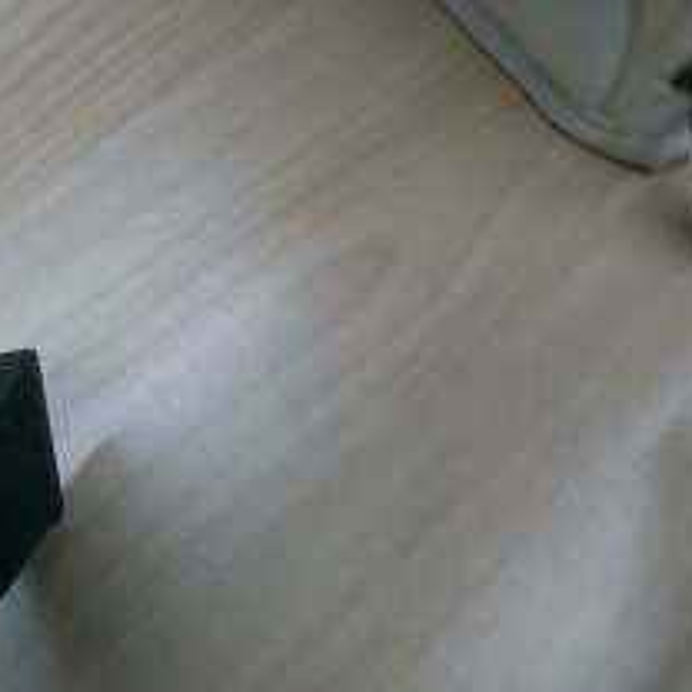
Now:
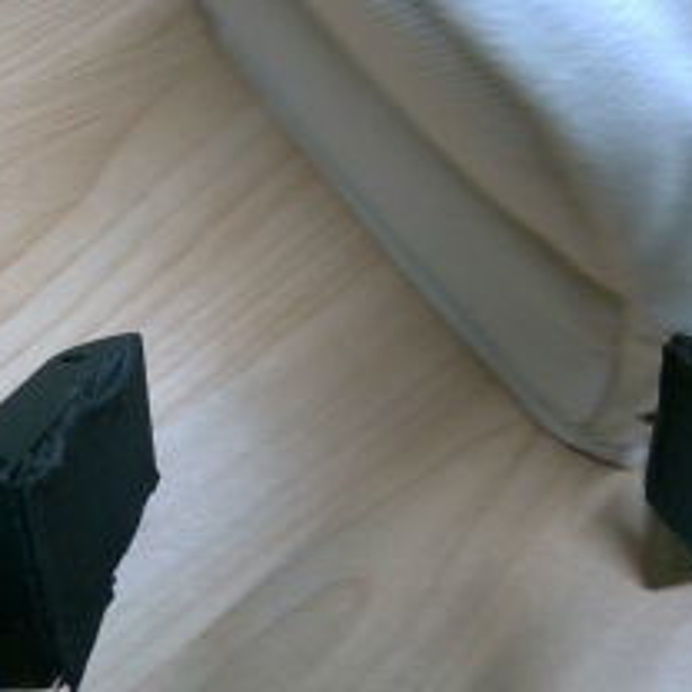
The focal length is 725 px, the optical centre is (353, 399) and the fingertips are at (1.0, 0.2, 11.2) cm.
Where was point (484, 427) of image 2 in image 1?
[488, 108]
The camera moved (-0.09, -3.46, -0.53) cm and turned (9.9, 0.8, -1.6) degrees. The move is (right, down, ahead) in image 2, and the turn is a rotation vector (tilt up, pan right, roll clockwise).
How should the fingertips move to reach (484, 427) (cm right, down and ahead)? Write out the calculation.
Same point in image 1: (488, 108)
Lens distortion: small
With the camera's turn undone = (488, 108) rotated by (-9.9, -0.8, 1.6) degrees = (477, 249)
Parallax in y = 249 - 427 = -178 px
Pixels from centre = 249 - 399 = -150 px
Depth = (focal length × move down - pixels from centre × move ahead) / parallax = (725 × (-3.46) - (-150) × (-0.53)) / (-178) = (-2508.5 - 79.5) / (-178) = -2588 / (-178) = 14.5 cm
Right of the camera = (x - centre x) × depth / focal length = (484 - 353) × 14.5 / 725 = 2.6 cm
Down from the camera = (y - centre y) × depth / focal length = (427 - 399) × 14.5 / 725 = 0.6 cm
From the fingertips = (right, down, depth) - fingertips = (2.6, 0.6, 14.5) - (1.0, 0.2, 11.2) = (1.6, 0.4, 3.3) cm
If I closed now, would that point be between the fingertips? no
